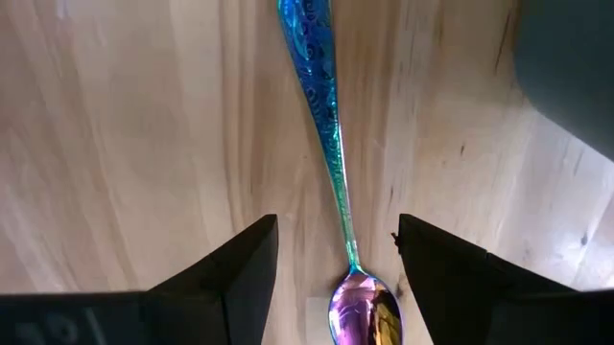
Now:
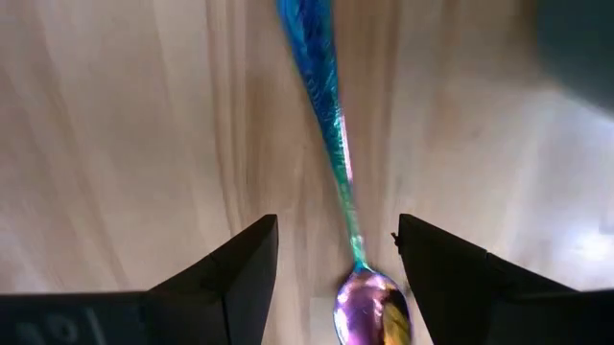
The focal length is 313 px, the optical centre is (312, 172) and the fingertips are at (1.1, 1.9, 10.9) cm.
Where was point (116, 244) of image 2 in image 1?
[127, 242]
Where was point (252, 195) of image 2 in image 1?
[255, 197]
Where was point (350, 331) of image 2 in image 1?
[343, 330]
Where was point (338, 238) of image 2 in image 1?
[334, 241]
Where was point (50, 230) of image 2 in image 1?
[66, 227]
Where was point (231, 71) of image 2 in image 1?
[241, 72]
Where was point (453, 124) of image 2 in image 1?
[443, 137]
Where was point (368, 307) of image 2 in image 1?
[361, 307]
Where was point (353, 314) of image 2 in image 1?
[347, 315]
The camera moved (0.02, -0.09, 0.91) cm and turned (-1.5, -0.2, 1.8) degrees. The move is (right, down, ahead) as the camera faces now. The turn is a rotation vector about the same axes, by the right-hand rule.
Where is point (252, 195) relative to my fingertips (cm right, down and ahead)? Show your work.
Match in image 1: (255, 197)
Lens distortion: small
With the camera's turn undone = (255, 197) rotated by (1.5, 0.2, -1.8) degrees = (257, 191)
Disparity in x = 257 - 252 = 5 px, too small to triangulate
Estimated depth ≈ 12.0 cm
Right of the camera = (x - centre x) × depth / focal length = (252 - 312) × 12.0 / 313 = -2.3 cm
Down from the camera = (y - centre y) × depth / focal length = (195 - 172) × 12.0 / 313 = 0.9 cm
Offset = (right, down, depth) - fingertips = (-2.3, 0.9, 12.0) - (1.1, 1.9, 10.9) = (-3.4, -1.0, 1.1) cm
If I closed now, would that point be between the fingertips? maybe
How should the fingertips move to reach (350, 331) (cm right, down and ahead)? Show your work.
Match in image 1: (343, 330)
Lens distortion: small
With the camera's turn undone = (343, 330) rotated by (1.5, 0.2, -1.8) degrees = (348, 319)
Disparity in y = 319 - 331 = -12 px
Pixels from centre = 319 - 172 = 147 px
Depth = (focal length × move down - pixels from centre × move ahead) / disparity = (313 × (-0.09) - 147 × 0.91) / (-12) = (-28.17 - 133.77) / (-12) = -161.94 / (-12) = 13.5 cm
Right of the camera = (x - centre x) × depth / focal length = (350 - 312) × 13.5 / 313 = 1.6 cm
Down from the camera = (y - centre y) × depth / focal length = (331 - 172) × 13.5 / 313 = 6.9 cm
Offset = (right, down, depth) - fingertips = (1.6, 6.9, 13.5) - (1.1, 1.9, 10.9) = (0.5, 5.0, 2.6) cm
If I closed now, would that point be between the fingertips? no
